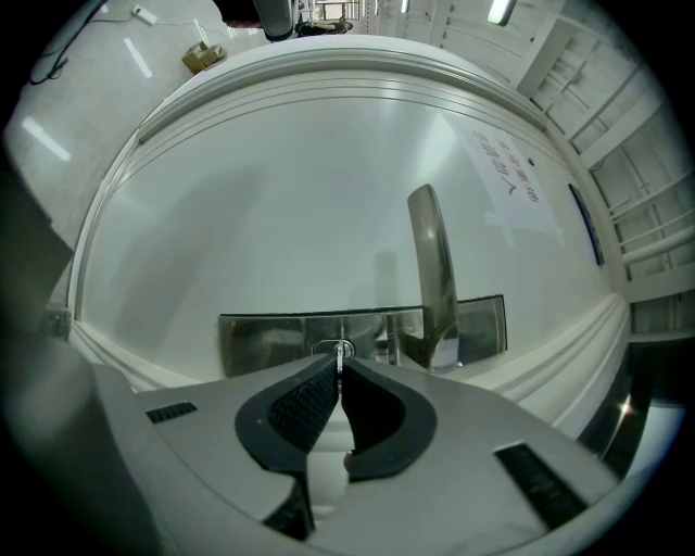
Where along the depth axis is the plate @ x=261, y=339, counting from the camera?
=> About 14.3 cm.
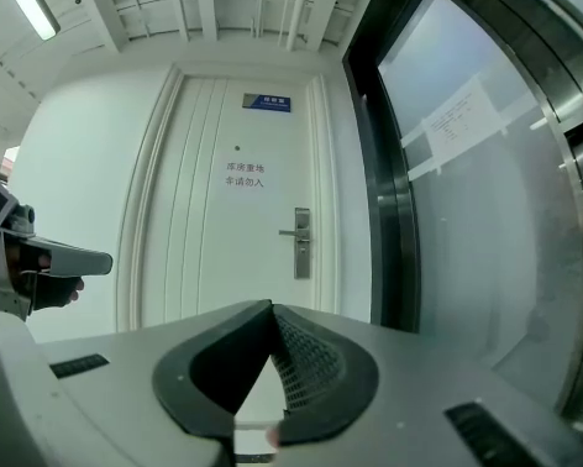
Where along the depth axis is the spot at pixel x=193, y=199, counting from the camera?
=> About 78.6 cm.
